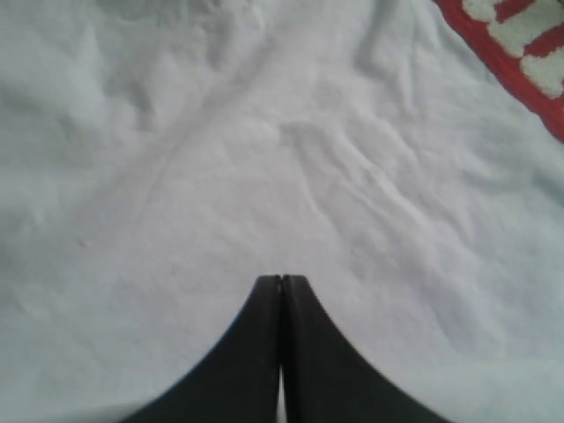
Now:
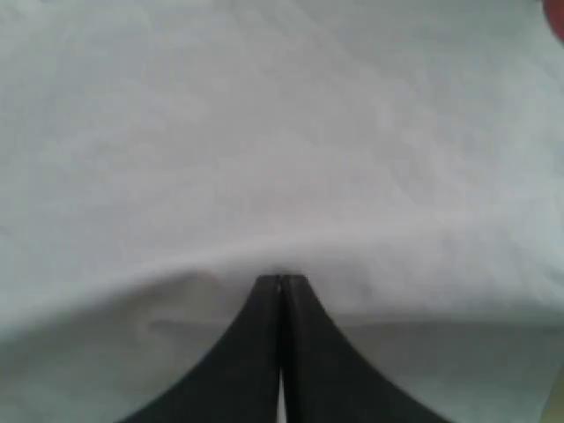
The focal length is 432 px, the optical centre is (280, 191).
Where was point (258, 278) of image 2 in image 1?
on the gripper
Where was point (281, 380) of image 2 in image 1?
on the gripper
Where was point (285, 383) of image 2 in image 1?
on the gripper
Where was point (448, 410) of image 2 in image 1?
out of view
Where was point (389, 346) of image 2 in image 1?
out of view
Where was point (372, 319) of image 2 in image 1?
out of view
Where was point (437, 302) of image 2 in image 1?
out of view
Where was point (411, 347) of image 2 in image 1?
out of view
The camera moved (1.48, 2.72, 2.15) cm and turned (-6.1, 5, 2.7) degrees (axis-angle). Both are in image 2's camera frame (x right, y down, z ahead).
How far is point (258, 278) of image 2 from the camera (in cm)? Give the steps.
Same point in image 1: it moves with the camera, so can't triangulate
Estimated depth ≈ 11.4 cm
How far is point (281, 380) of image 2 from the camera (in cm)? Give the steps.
Same point in image 1: it moves with the camera, so can't triangulate
Estimated depth ≈ 10.4 cm
